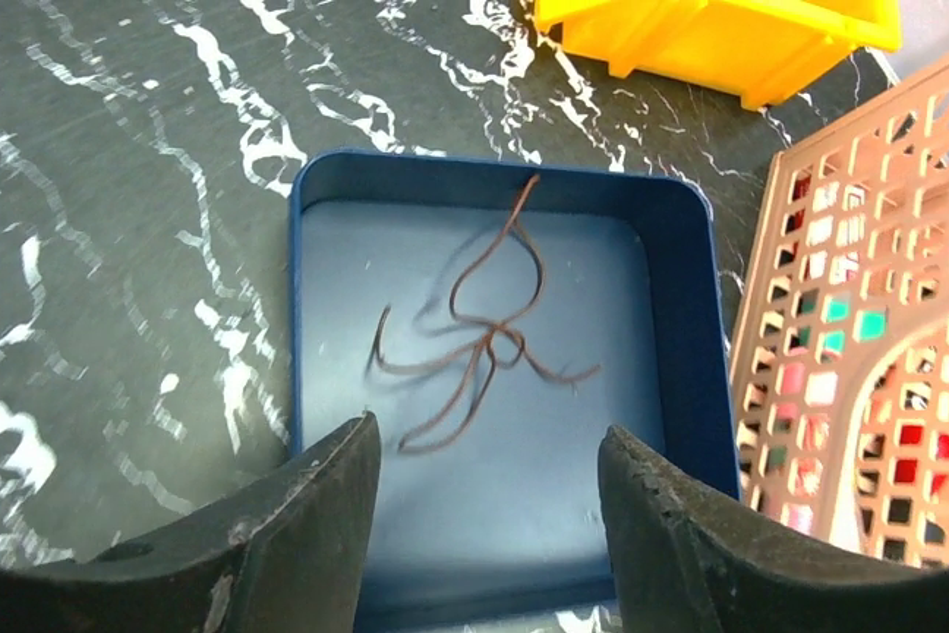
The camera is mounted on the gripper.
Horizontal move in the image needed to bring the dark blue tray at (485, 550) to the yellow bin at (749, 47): right.
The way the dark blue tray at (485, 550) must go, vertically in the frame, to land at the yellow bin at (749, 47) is up.
